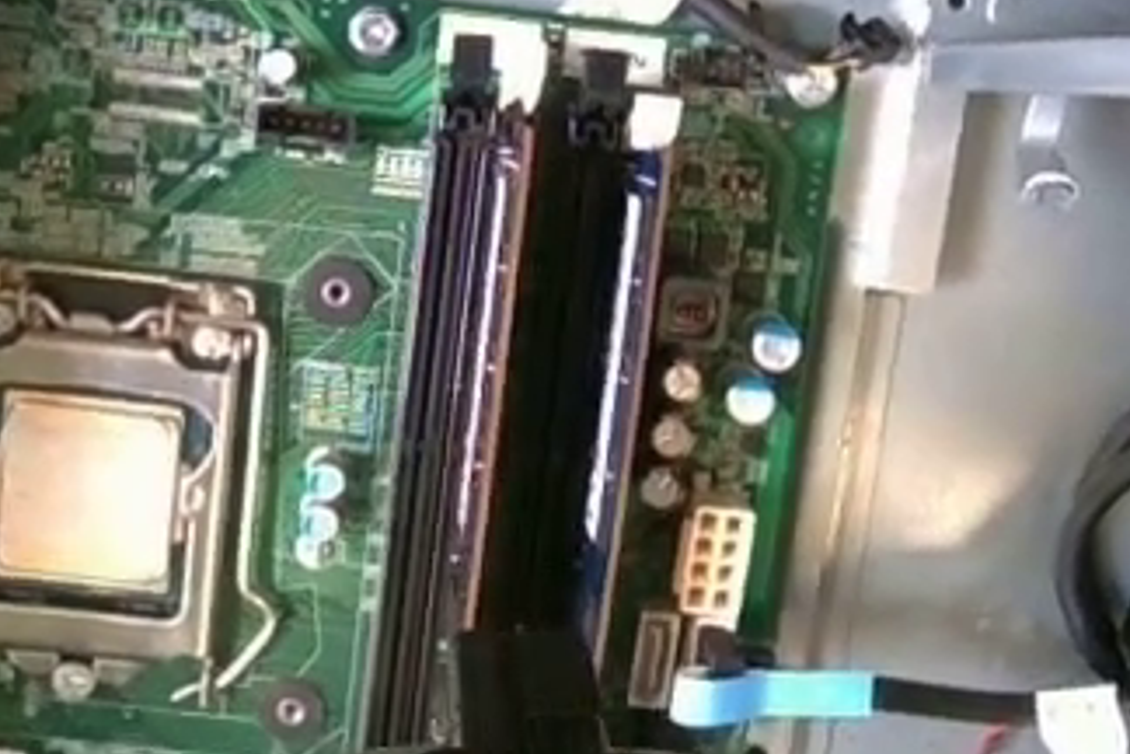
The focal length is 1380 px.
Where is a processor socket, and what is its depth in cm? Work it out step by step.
Position in the image: (113, 385)
Endpoints: (84, 654), (115, 274)
Size in pixels = √((115 − 84)² + (654 − 274)²) = 381 px
True size ≈ 6.6 cm
Distance from the camera = focal length × true size ÷ size in pixels = 1380 × 6.6 ÷ 381 = 23.9 cm
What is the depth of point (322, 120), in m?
0.217
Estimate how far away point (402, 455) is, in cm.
22.8
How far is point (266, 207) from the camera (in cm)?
22.8
